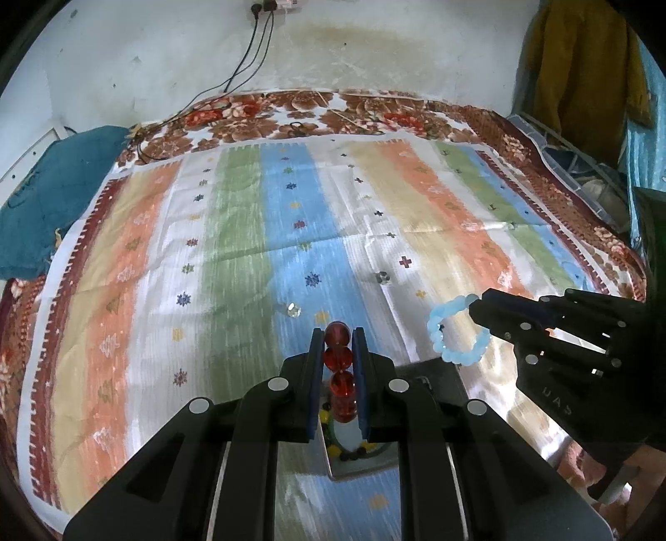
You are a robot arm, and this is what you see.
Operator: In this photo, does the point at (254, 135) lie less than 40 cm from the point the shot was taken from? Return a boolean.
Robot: False
